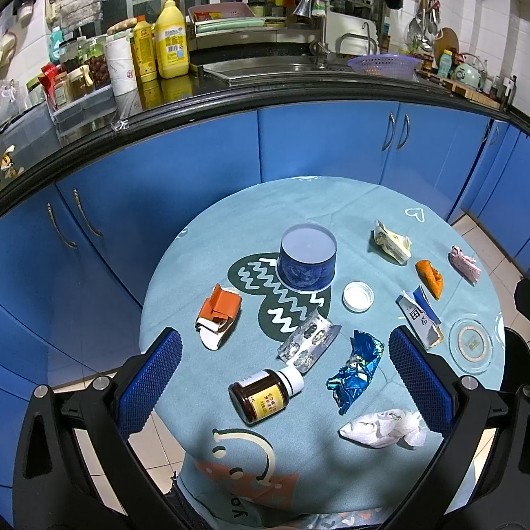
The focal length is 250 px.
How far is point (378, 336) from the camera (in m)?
0.29
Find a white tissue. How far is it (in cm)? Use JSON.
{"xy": [383, 422], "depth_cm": 19.8}
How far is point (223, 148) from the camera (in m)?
0.40
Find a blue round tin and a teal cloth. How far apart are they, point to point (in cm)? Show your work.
Blue round tin: at (307, 261), depth ≈ 29.5 cm
Teal cloth: at (244, 228), depth ≈ 40.6 cm
Gap in the image plane ≈ 10.7 cm
Depth gap = 40.6 − 29.5 = 11.1 cm
Distance = √(gap in the image plane² + depth gap²) = √(10.7² + 11.1²) = 15.4 cm
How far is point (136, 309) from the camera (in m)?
0.59
